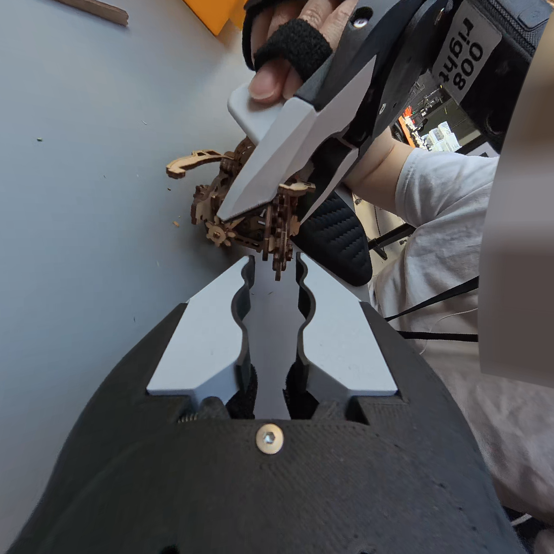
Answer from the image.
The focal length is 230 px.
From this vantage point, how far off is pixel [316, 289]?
~4.0 in
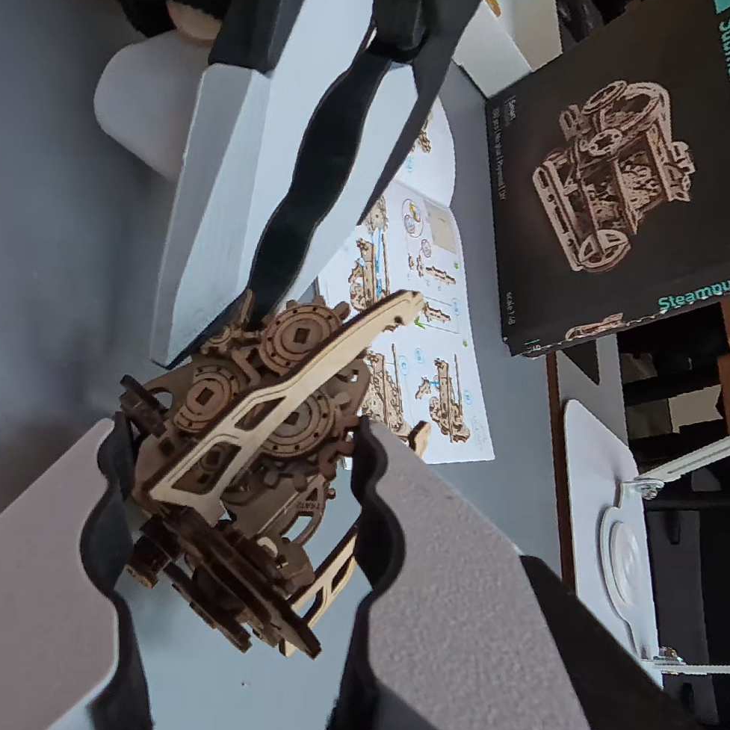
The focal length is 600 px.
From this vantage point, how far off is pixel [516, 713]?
~2.6 in
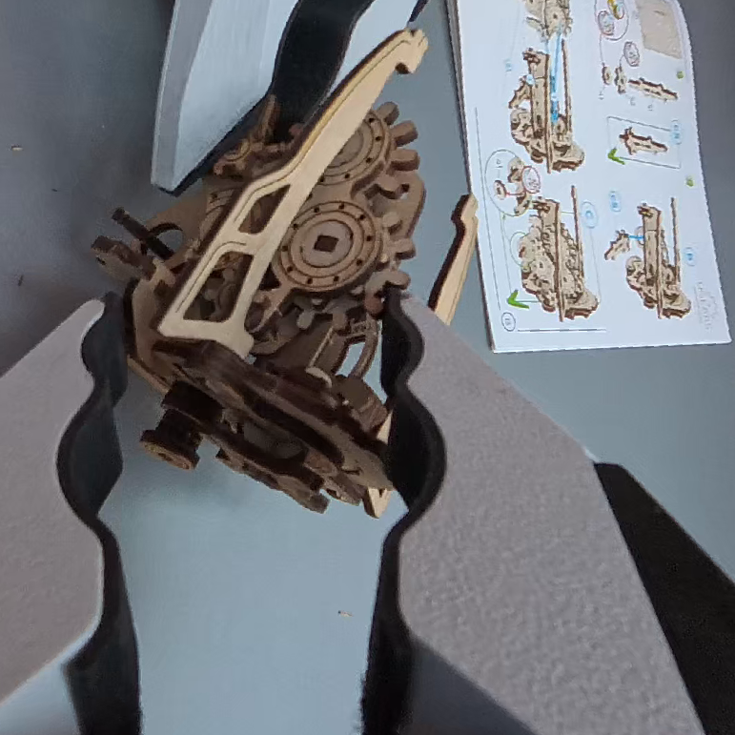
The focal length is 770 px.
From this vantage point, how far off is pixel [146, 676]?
~6.6 in
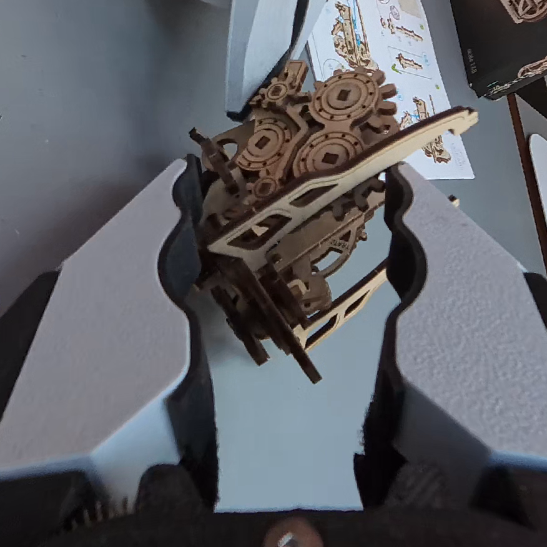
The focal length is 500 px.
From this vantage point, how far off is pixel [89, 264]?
~3.8 in
